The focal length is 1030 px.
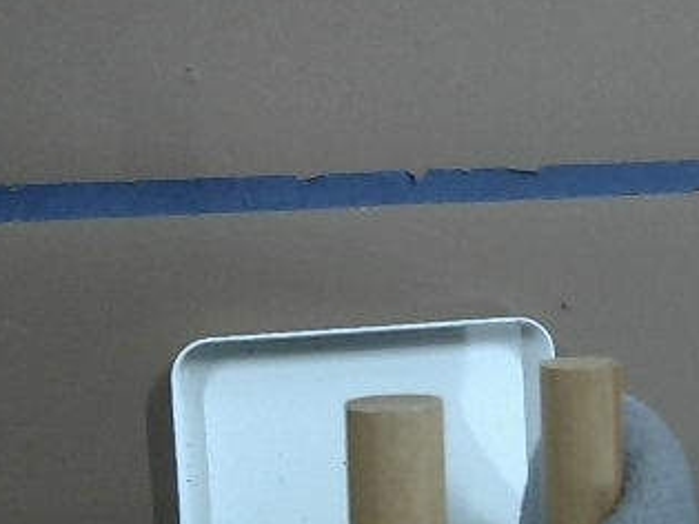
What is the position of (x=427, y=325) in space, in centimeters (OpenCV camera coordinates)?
(2.2, 1.8, 28.8)

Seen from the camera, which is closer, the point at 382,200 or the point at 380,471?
the point at 380,471

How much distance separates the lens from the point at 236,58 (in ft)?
0.940

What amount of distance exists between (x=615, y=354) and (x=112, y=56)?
0.165 meters

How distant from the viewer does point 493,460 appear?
0.294 m

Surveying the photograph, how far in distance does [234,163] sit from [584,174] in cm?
10.2

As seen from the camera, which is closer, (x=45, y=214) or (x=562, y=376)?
(x=562, y=376)

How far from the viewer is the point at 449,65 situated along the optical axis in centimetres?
29.5

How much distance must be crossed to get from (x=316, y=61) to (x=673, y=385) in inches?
5.58

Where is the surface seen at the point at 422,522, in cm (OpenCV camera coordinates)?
(1.1, 3.9, 15.3)

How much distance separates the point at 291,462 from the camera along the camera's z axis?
0.286 metres

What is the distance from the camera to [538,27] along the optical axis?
29.9cm

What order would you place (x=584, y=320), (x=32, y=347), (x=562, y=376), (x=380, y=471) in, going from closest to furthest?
1. (x=380, y=471)
2. (x=562, y=376)
3. (x=32, y=347)
4. (x=584, y=320)

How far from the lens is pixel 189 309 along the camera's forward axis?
28.4 cm

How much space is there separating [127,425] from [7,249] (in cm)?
5.6

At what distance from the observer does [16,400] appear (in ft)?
0.908

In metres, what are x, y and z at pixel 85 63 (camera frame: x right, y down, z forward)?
(-0.070, -0.053, 0.281)

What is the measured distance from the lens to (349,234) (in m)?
0.291

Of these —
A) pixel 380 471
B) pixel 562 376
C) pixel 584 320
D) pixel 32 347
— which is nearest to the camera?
pixel 380 471

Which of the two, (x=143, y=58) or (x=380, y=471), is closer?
(x=380, y=471)

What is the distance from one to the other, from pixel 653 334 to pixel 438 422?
167mm

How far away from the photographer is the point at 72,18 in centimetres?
28.1

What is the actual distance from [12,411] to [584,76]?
0.185 metres
